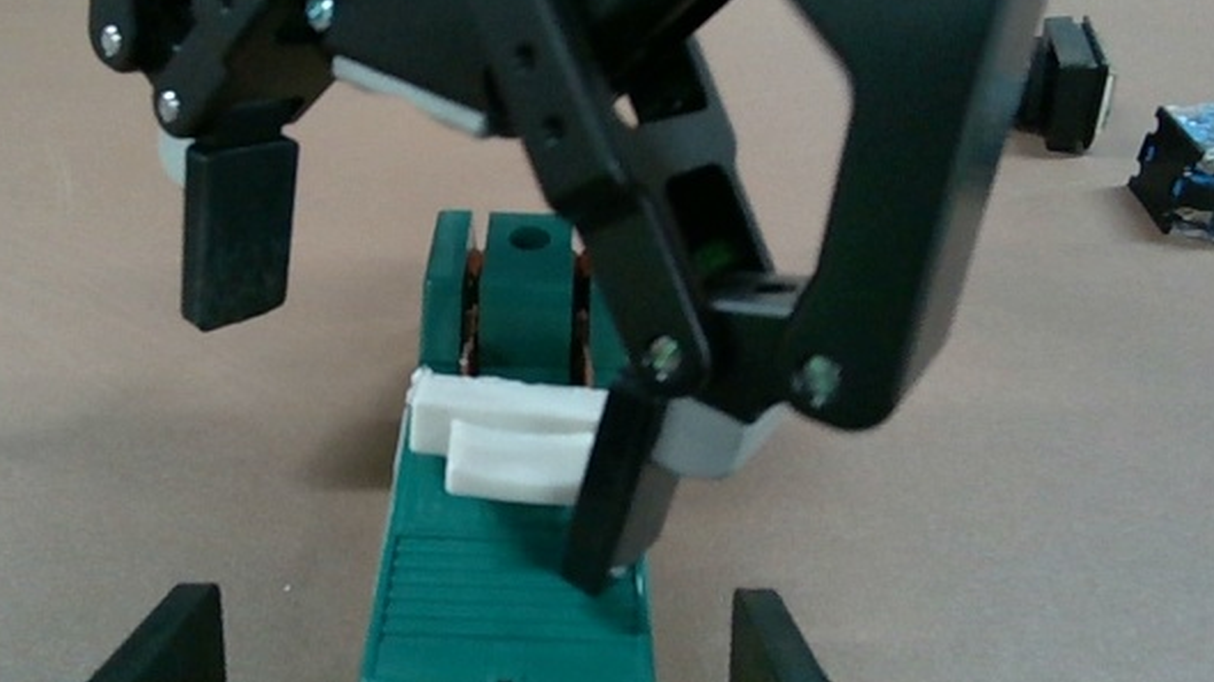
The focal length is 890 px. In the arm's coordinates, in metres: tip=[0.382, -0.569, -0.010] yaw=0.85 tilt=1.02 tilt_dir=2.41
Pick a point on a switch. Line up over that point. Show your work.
Switch: pixel (508, 607)
Going straight down, the gripper lands at: (476, 640)
Error right in the picture ≈ 0.006 m
Error up in the picture ≈ -0.015 m (as if seen from straight overhead; perspective puts the point's pixel above the landing spot)
Picture right, in the arm's axes = (cos(yaw), sin(yaw)) = (cos(0.85), sin(0.85)) = (0.660, 0.751)
Picture up, in the arm's axes = (-sin(yaw), cos(yaw)) = (-0.751, 0.660)
Move = error right * picture right + error up * picture up = 0.006 * (0.660, 0.751) + (-0.015) * (-0.751, 0.660) = (0.015, -0.005) m
Goal = tip + move = (0.382, -0.569) + (0.015, -0.005) = (0.397, -0.574) m
Distance to move = sqrt(0.015^2 + (-0.005)^2) = 0.016 m
Lined up before moving (within 0.02 m)? 0.016 < 0.02, so yes
